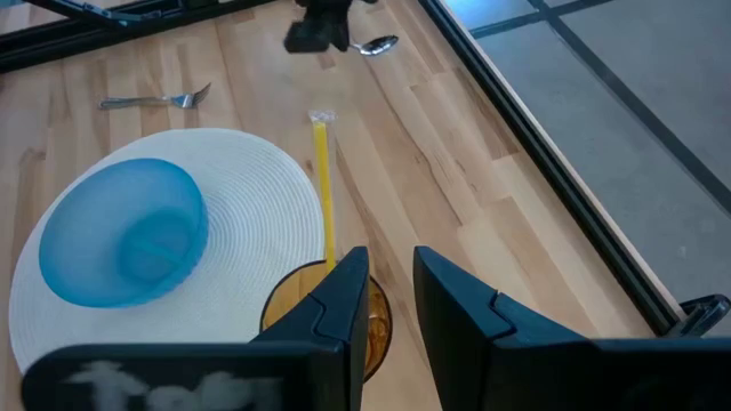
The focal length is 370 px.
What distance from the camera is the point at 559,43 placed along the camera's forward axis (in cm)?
174.3

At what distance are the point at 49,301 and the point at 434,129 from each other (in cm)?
51.2

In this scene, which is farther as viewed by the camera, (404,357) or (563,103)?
(563,103)

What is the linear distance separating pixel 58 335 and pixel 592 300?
578 millimetres

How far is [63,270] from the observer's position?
0.384 m

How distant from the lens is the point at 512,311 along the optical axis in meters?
0.069

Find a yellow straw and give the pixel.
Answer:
(326, 194)

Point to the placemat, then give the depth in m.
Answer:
(274, 206), 0.467 m

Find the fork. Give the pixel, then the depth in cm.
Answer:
(154, 102), 55.9 cm

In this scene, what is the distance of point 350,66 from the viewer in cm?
57.8

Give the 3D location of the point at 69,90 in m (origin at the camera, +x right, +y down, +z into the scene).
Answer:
(-0.463, -0.177, 0.579)

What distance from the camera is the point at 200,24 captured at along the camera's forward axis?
0.641 metres

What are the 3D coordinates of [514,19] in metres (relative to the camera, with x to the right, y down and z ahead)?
(0.749, -0.912, 1.834)

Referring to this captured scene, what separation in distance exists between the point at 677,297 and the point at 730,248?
287mm

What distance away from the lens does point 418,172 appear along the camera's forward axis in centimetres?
48.4

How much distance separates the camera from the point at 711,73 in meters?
1.617

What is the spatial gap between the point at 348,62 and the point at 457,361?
1.865 ft

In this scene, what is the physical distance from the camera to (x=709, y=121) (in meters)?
1.499

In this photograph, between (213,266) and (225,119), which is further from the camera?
(225,119)
